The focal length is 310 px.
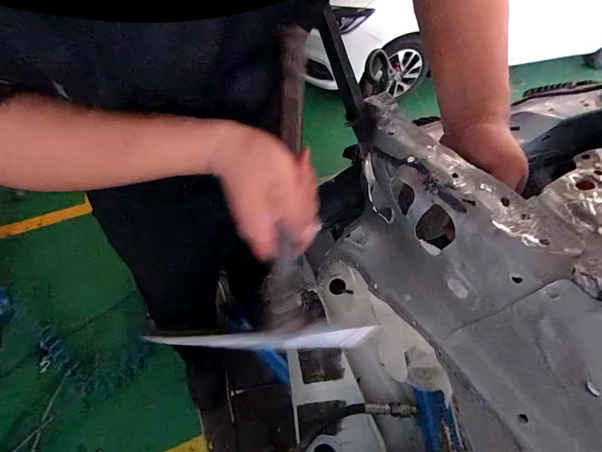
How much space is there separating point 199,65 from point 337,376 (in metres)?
0.590

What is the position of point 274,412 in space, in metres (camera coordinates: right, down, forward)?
(-0.089, 0.625, 1.040)

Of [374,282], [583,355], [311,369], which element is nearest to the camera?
[583,355]

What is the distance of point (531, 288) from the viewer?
220 millimetres

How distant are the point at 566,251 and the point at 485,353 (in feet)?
0.349

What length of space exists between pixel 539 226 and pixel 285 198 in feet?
0.638

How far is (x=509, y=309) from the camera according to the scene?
0.779ft

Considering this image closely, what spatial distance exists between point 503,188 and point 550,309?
0.101 m

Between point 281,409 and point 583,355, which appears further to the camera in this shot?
point 281,409

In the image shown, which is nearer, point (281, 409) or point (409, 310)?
point (409, 310)

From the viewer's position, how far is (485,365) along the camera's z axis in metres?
0.262

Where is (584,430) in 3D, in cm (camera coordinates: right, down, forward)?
(18.3, 13.2, 20.1)

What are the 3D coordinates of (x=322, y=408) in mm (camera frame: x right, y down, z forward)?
(43, 355, 606)

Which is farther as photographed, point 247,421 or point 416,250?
point 247,421

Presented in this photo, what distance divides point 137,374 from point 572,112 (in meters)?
2.051

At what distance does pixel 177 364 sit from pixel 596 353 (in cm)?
183.2

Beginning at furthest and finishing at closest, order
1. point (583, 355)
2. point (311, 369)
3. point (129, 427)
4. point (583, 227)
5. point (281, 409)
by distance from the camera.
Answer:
1. point (129, 427)
2. point (281, 409)
3. point (311, 369)
4. point (583, 227)
5. point (583, 355)

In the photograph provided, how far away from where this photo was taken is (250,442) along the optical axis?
101.1 centimetres

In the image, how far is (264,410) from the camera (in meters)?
1.049

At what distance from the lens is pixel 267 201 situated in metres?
0.261

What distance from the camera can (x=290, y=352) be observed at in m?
0.659

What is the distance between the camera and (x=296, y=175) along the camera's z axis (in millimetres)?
271

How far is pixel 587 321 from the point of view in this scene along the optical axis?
0.193 metres
